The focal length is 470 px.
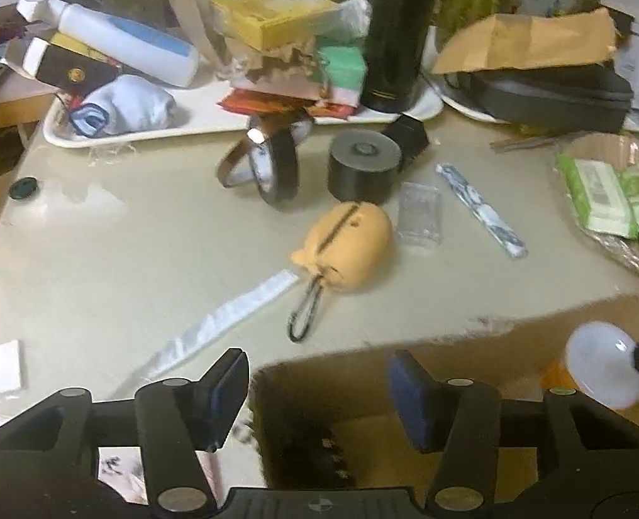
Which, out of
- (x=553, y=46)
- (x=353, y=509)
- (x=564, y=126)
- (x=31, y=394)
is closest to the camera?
(x=353, y=509)

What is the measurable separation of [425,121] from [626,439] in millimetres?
470

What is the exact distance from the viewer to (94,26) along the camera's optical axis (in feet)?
1.366

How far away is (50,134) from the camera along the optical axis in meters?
0.394

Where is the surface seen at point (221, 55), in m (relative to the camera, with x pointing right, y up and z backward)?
(-0.109, 0.226, -0.477)

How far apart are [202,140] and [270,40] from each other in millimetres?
116

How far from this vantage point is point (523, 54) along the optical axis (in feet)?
1.378

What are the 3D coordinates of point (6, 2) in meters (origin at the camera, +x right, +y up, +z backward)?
(-0.746, 0.610, -0.800)

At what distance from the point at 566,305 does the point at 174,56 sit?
453 millimetres

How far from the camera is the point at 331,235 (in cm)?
30.2

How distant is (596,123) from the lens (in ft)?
1.494

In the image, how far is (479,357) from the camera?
0.757 feet

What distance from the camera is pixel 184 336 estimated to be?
0.277 m

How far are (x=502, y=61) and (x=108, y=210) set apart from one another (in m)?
0.403

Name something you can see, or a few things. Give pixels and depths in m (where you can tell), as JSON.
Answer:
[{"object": "black cylinder", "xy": [365, 166], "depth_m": 0.359}, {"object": "cardboard box", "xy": [481, 338], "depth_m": 0.219}, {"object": "clear case", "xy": [421, 216]}, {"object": "black flask", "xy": [402, 5], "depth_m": 0.407}, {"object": "black case", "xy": [550, 97], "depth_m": 0.432}, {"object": "tan pouch", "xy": [349, 244], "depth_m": 0.294}]

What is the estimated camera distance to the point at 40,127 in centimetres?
43.6

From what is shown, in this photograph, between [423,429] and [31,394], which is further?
[31,394]
